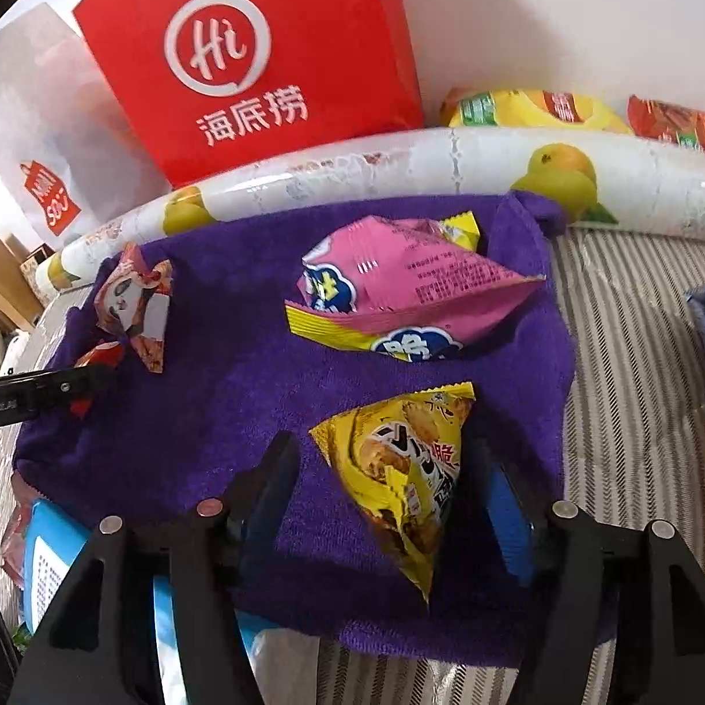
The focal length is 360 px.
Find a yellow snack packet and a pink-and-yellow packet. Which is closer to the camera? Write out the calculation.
Yellow snack packet: pixel (410, 469), depth ~ 9.1 cm
Pink-and-yellow packet: pixel (398, 302), depth ~ 12.7 cm
Depths: 9.1 < 12.7
Answer: yellow snack packet
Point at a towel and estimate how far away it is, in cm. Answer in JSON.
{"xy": [219, 429], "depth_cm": 16.7}
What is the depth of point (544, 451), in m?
0.11
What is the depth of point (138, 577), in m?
0.05
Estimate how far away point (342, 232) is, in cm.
13.8
